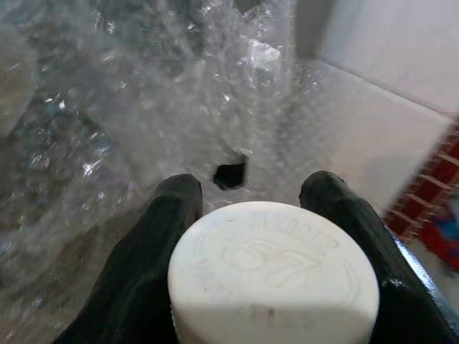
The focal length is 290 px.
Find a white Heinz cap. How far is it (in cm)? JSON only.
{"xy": [265, 272], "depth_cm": 5.7}
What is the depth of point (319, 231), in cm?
6.5
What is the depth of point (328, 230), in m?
0.065
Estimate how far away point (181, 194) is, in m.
0.077
